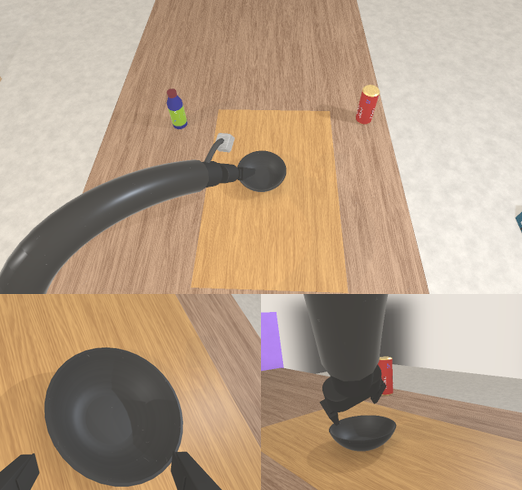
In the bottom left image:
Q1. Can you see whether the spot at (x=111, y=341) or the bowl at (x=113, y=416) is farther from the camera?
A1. The spot at (x=111, y=341) is the farther one.

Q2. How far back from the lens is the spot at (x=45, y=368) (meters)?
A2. I'd estimate 0.216 m.

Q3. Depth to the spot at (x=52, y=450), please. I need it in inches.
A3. Roughly 7.1 in from the viewpoint.

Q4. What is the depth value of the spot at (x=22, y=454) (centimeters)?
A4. That's 17.0 cm.

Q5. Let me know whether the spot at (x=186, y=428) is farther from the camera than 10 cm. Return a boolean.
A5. true

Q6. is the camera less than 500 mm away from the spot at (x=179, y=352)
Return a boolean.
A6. true

